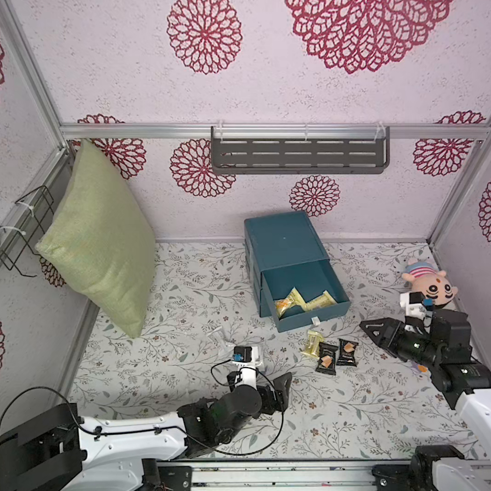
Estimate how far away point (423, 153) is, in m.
1.037
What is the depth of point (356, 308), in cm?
106.4
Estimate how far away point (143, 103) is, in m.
0.910
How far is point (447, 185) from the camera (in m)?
1.124
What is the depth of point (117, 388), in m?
0.901
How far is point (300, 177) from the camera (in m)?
1.103
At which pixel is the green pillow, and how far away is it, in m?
(112, 261), 0.865 m
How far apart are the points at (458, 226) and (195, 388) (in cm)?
99.0
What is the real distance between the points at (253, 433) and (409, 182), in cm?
90.3
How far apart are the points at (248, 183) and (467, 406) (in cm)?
83.8
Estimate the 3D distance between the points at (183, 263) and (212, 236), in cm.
16.5
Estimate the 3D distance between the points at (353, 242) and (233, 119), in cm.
59.6
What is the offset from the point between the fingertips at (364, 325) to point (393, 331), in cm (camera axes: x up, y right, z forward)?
0.5, 2.4, -10.6
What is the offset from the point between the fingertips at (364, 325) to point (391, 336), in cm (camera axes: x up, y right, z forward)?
-0.4, 2.1, -10.8
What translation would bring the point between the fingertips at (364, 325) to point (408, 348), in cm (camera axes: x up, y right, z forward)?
-2.8, 5.2, -11.5
